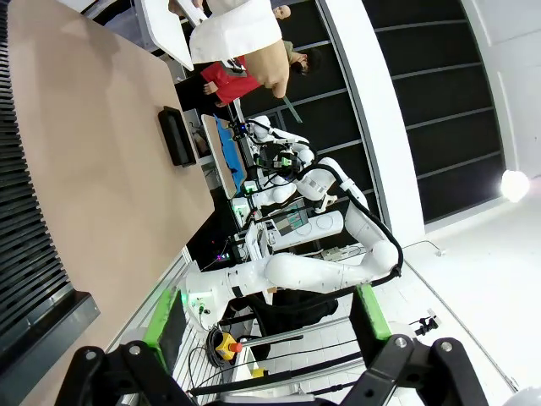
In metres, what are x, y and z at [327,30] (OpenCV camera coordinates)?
(0.916, -2.830, 4.271)

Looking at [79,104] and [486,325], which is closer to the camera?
[79,104]

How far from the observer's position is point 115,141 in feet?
1.801

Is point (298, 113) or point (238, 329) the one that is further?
point (298, 113)

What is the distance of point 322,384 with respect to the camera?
2736mm

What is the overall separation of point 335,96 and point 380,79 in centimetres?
78.8

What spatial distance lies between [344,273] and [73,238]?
0.782 metres

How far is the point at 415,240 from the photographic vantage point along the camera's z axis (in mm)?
4822

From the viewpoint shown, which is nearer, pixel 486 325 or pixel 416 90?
pixel 486 325

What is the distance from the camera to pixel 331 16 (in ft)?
13.228

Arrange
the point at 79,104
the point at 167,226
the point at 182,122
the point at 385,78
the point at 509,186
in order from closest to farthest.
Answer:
the point at 79,104 → the point at 167,226 → the point at 182,122 → the point at 509,186 → the point at 385,78

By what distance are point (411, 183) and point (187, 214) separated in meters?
4.547

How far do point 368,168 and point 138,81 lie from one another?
4.609 meters

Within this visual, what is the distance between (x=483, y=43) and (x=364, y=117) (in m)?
2.883

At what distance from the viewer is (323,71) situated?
4.504 metres

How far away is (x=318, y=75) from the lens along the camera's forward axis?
4527 millimetres

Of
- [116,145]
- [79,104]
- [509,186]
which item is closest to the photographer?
[79,104]

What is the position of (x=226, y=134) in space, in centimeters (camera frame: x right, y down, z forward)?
(-36.1, -60.3, 245.1)

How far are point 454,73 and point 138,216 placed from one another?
5.602m

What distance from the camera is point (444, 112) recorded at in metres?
4.489

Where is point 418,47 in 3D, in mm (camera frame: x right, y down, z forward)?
(2469, -2666, 4220)

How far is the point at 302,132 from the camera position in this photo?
479.1 centimetres

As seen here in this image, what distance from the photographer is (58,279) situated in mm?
285
